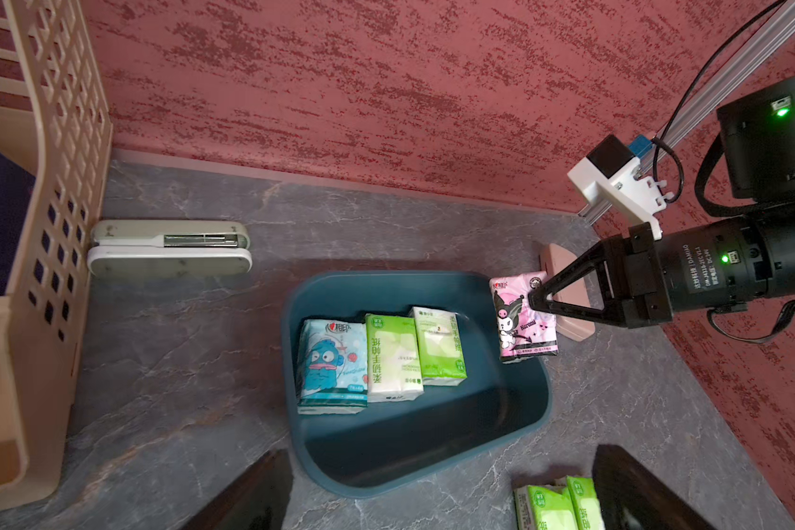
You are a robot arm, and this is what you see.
**Which side of the pink packet located at (524, 320) needs a block so the motor can't slide sideways into it, left or right, from the camera's view?**
right

**Once the photo is flipped top to bottom, which side of the frame holds the motor, right or left?**
right

**If the screen darkens row by row starting at the top, which of the motor or the light blue packet located at (330, 364) goes dark first?**
the motor

**Should someone who says the pink packet located at (524, 320) appears right of the gripper in the wrist camera view be corrected?**
no

